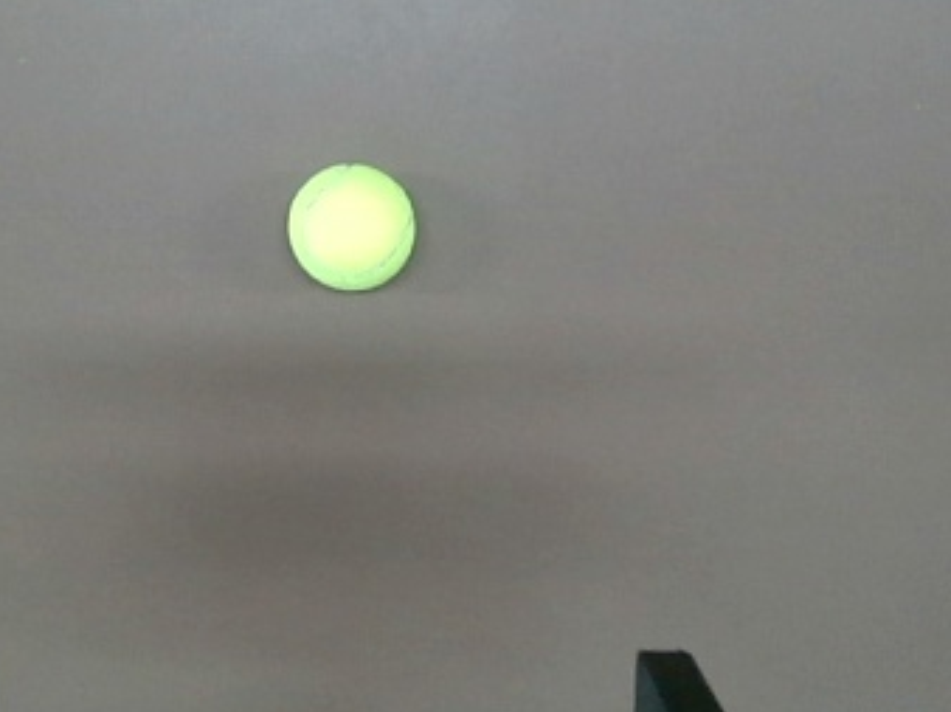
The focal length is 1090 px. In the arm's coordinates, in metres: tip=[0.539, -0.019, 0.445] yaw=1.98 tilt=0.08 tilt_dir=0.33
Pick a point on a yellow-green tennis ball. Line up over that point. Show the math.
Yellow-green tennis ball: pixel (350, 215)
Where the gripper would land: (371, 247)
Error right in the image ≈ -0.010 m
Error up in the image ≈ 0.016 m
Image right, in the arm's axes = (cos(yaw), sin(yaw)) = (cos(1.98), sin(1.98)) = (-0.398, 0.917)
Image up, in the arm's axes = (-sin(yaw), cos(yaw)) = (-0.917, -0.398)
Move = error right × image right + error up × image up = -0.010 × (-0.398, 0.917) + 0.016 × (-0.917, -0.398) = (-0.011, -0.016) m
New position = tip + move = (0.539, -0.019) + (-0.011, -0.016) = (0.528, -0.035) m
Distance to move = √((-0.011)² + (-0.016)²) = 0.019 m
Already lined up (within 0.02 m)? 0.019 < 0.02, so yes
